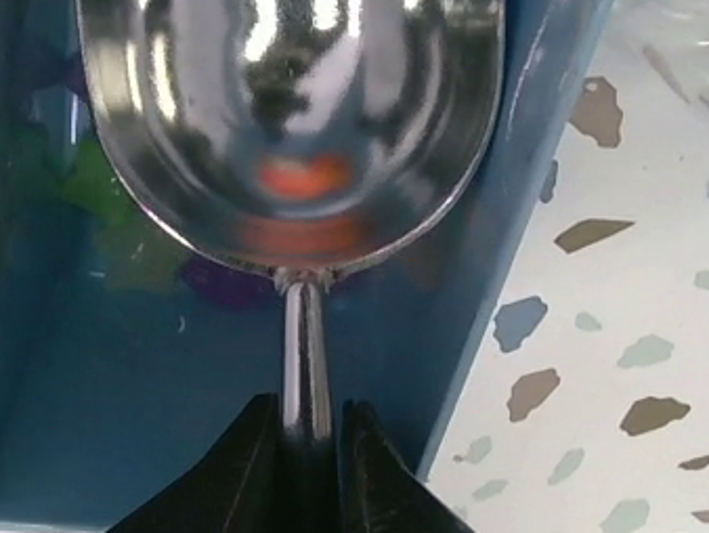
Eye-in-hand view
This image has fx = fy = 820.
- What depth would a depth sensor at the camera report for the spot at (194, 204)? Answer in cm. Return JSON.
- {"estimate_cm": 12.4}
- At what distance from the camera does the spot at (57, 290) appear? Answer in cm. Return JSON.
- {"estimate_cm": 15.8}
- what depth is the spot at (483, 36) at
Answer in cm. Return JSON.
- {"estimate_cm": 11.6}
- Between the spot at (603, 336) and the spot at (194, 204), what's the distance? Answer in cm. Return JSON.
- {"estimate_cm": 13.1}
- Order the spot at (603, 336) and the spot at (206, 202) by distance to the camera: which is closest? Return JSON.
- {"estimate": "spot at (206, 202)"}
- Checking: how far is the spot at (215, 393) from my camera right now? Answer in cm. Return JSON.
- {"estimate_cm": 15.1}
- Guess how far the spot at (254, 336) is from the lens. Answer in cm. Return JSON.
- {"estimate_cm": 16.1}
